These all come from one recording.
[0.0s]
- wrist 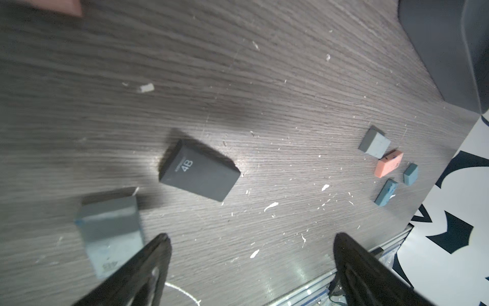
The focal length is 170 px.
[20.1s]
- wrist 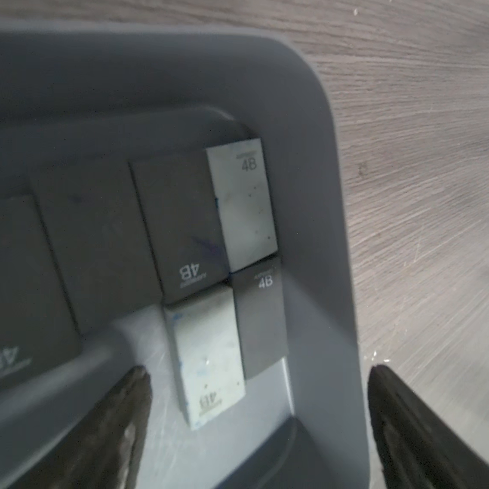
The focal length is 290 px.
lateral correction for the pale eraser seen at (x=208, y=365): Left
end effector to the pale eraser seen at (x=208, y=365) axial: 0.3 inches
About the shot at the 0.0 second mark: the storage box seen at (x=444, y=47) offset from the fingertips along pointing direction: 4.2 inches
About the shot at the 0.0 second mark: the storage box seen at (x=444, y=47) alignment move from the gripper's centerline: Right 6.7 inches; up 3.7 inches
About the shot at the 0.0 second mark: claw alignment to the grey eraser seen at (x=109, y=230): Left 3.0 inches; up 0.3 inches
